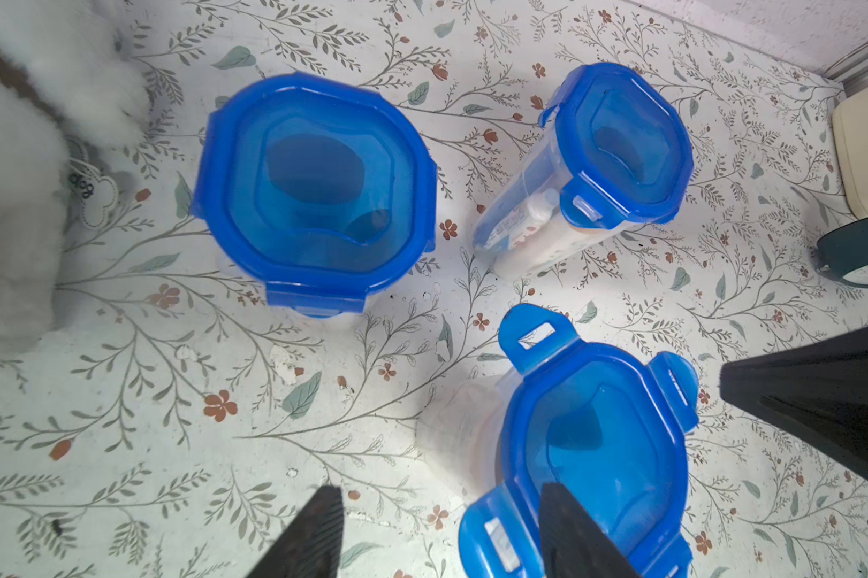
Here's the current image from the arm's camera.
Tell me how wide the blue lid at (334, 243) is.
8.5 cm.
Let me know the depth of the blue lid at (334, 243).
13.0 cm.
